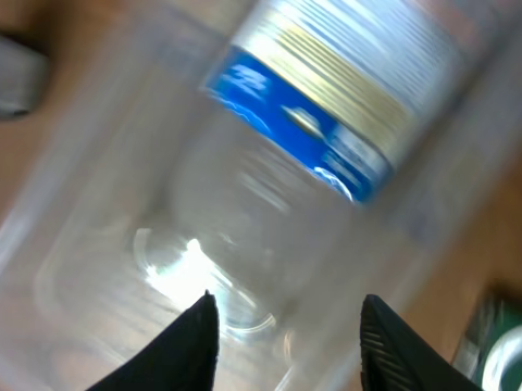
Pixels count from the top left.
- left or right to line up w/ the container at (71, 298)?
- Left
